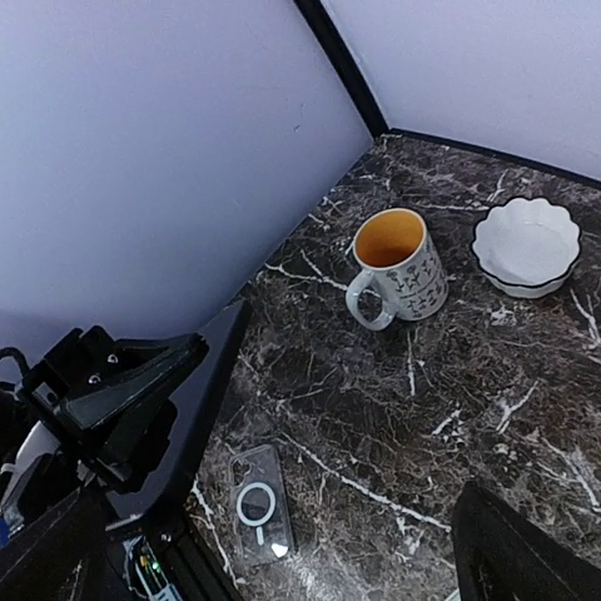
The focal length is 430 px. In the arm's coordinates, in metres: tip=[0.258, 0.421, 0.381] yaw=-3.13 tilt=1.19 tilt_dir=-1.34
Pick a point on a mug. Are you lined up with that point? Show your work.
Mug: at (403, 266)
Going straight down, the gripper lands at: (461, 562)
Gap right in the picture ≈ 0.013 m (as if seen from straight overhead; perspective puts the point's pixel left of the landing spot)
Gap up in the picture ≈ 0.287 m
Picture right, in the arm's axes = (cos(yaw), sin(yaw)) = (cos(-3.13), sin(-3.13)) = (-1.000, -0.012)
Picture up, in the arm's axes = (-sin(yaw), cos(yaw)) = (0.012, -1.000)
Move = gap right · picture right + gap up · picture up = 0.013 · (-1.000, -0.012) + 0.287 · (0.012, -1.000) = (-0.010, -0.287) m
Target = tip + move = (0.258, 0.421) + (-0.010, -0.287) = (0.248, 0.134) m
Length of the move = √((-0.010)² + (-0.287)²) = 0.287 m
Lined up (within 0.02 m)? 0.287 ≥ 0.02, so no
